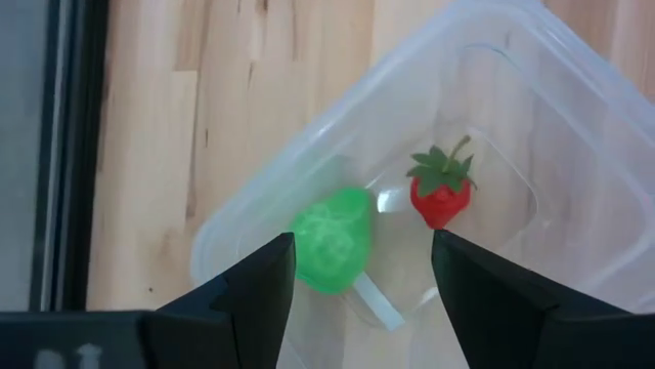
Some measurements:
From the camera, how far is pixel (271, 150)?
23.6 cm

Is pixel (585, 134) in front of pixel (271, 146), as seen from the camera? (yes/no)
yes

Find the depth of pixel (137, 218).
26.9 cm

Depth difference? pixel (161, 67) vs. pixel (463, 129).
6.7 cm

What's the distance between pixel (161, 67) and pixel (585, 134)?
29.8 cm

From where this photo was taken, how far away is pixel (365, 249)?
17.6 cm

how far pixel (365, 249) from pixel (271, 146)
10.5 cm

